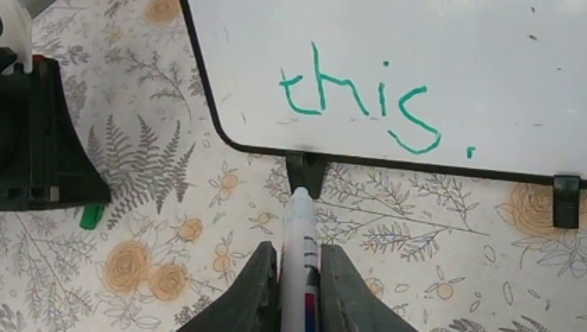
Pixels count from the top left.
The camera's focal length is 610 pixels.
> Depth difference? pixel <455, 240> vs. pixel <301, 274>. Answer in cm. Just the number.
22.1
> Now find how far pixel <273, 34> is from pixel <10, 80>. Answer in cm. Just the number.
16.5
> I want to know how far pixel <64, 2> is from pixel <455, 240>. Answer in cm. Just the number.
45.5
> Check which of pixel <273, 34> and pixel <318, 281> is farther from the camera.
pixel <273, 34>
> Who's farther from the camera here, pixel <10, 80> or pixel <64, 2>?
pixel <64, 2>
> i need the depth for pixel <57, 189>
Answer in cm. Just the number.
38.7
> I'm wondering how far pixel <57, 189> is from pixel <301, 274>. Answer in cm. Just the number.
29.5
